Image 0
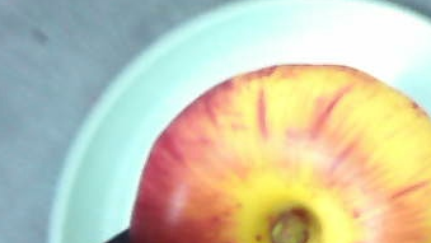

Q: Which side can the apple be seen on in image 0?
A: Right.
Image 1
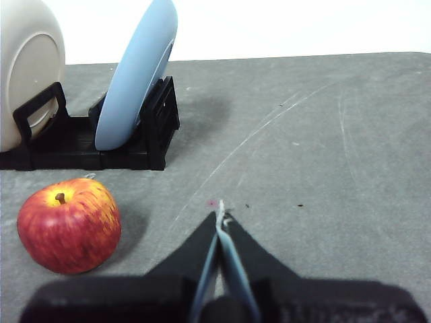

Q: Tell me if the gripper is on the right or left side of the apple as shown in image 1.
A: Right.
